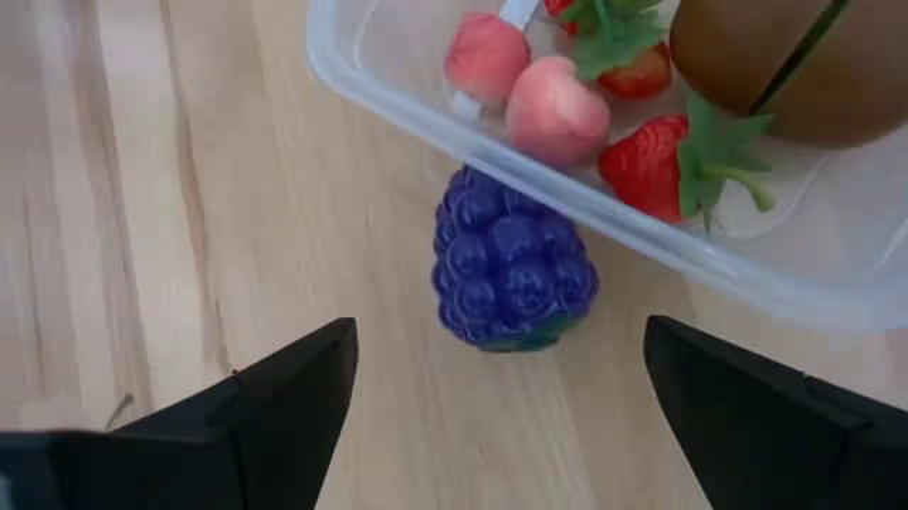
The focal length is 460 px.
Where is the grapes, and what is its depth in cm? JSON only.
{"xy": [510, 269], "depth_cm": 12.1}
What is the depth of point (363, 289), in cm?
18.5
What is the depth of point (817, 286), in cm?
13.9
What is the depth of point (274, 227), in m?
0.201
